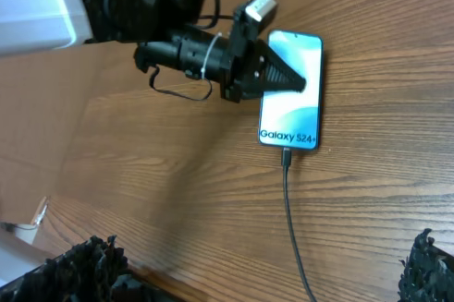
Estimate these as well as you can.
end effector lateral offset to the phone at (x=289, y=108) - 3.1 centimeters right
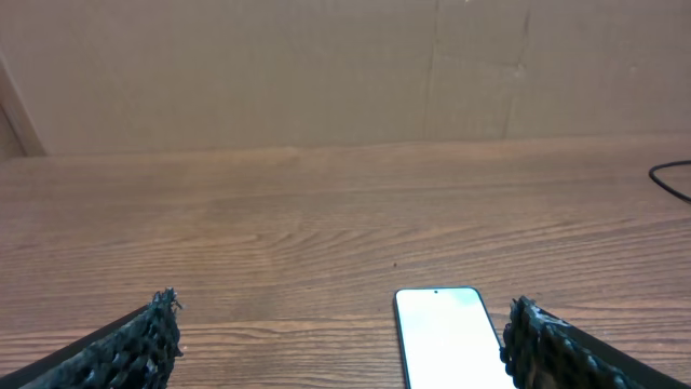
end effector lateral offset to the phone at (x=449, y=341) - 8.0 centimeters right
